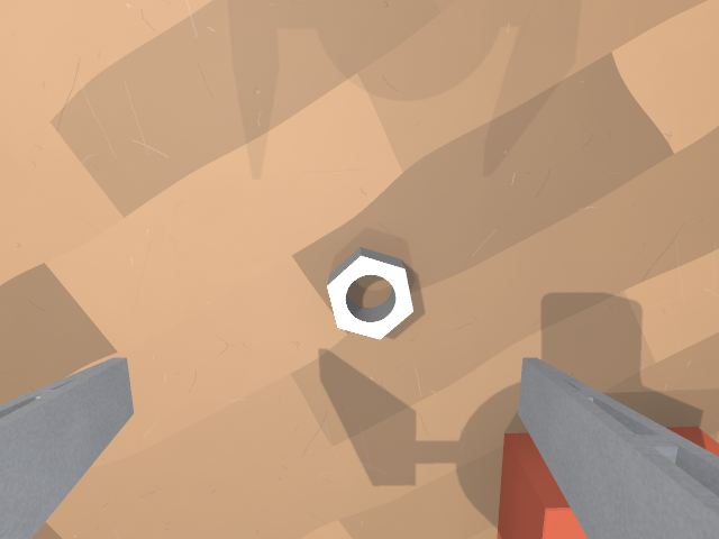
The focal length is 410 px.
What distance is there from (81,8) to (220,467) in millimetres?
249

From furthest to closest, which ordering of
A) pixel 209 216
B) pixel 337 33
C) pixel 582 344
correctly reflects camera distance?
pixel 582 344
pixel 209 216
pixel 337 33

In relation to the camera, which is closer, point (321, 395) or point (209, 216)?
point (209, 216)

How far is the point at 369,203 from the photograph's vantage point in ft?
0.686

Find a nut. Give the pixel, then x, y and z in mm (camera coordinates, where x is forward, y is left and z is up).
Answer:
(374, 316), at (212, -8, -24)

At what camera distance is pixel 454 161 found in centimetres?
20.4

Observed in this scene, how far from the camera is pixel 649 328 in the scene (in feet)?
0.754

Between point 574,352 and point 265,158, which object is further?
point 574,352

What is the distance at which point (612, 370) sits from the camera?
0.236 m

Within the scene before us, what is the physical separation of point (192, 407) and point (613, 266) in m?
0.247

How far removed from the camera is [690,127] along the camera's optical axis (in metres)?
0.202

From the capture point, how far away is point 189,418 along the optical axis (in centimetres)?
24.0

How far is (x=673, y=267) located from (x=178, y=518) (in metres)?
0.325

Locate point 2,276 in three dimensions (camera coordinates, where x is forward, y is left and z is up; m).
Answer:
(0.216, 0.187, -0.004)

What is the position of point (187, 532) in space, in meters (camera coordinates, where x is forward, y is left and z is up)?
(0.262, 0.110, -0.167)

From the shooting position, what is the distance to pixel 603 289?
0.733 feet

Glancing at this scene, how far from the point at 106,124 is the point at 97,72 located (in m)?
0.023

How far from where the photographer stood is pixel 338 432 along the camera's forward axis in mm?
245
